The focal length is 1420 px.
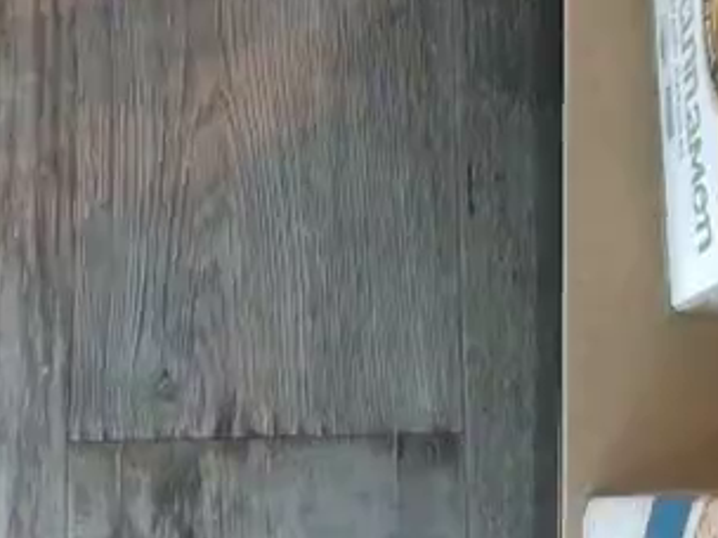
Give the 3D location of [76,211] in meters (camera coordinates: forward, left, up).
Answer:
(0.492, 0.096, 0.020)

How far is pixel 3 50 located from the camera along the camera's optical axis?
504mm

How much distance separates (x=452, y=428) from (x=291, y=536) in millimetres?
64

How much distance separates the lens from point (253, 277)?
0.487 metres

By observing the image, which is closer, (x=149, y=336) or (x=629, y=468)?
(x=629, y=468)

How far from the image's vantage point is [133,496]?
1.556ft

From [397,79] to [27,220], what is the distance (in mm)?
136

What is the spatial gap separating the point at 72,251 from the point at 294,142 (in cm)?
8.4

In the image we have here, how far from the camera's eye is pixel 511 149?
1.614 ft

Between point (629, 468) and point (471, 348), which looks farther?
point (471, 348)

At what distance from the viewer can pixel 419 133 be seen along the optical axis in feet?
1.620

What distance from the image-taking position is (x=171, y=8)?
0.504 meters

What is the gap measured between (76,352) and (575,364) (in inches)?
6.95

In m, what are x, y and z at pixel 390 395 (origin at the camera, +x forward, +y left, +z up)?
(0.478, -0.011, -0.043)

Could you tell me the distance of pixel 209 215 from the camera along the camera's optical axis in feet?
1.610

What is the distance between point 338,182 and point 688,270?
0.154m

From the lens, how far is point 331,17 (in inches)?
19.76

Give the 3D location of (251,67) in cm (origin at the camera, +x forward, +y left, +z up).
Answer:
(50.0, 3.7, 7.0)

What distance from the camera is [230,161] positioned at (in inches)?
19.44

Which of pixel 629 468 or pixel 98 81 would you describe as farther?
pixel 98 81

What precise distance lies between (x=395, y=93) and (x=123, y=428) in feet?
0.485
